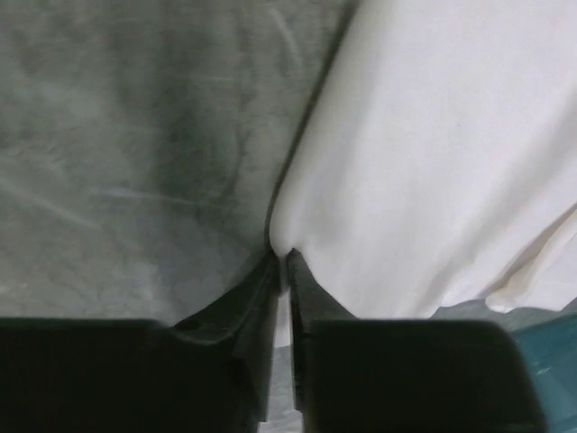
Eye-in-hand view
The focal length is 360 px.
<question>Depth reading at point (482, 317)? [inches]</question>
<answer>11.3 inches</answer>
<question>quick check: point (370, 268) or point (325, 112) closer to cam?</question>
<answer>point (325, 112)</answer>
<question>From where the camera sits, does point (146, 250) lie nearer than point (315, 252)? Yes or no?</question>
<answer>yes</answer>
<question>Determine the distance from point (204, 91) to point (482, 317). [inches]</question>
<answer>11.3 inches</answer>
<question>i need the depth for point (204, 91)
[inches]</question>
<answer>3.7 inches</answer>
